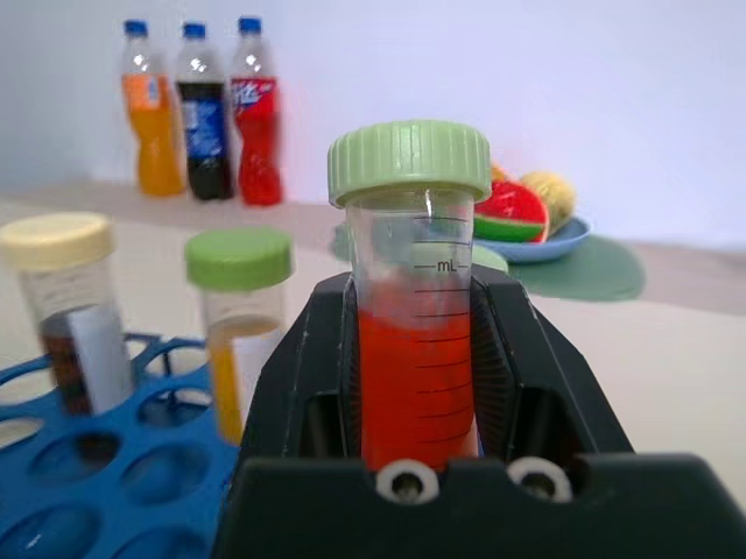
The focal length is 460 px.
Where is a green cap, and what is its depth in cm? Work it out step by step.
Pixel: (392, 154)
Edge pixels: (328, 165), (489, 158)
Apparent size = sqrt((489 - 328)^2 + (165 - 158)^2) = 161 px
Physical size: about 3.0 cm
Distance = focal length * physical size / apparent size = 460 * 3.0 / 161 = 8.6 cm
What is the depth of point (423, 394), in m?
0.09
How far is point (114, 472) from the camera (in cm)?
15.0
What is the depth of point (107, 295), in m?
0.17
